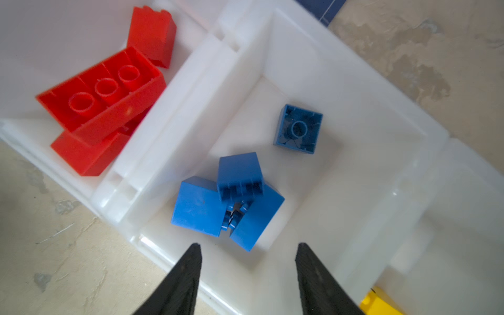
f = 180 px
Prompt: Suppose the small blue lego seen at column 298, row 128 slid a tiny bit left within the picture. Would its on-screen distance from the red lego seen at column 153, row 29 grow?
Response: no

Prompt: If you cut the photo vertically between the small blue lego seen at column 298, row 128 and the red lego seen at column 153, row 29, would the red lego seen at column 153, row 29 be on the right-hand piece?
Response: no

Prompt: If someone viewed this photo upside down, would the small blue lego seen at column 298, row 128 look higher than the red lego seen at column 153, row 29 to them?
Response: yes

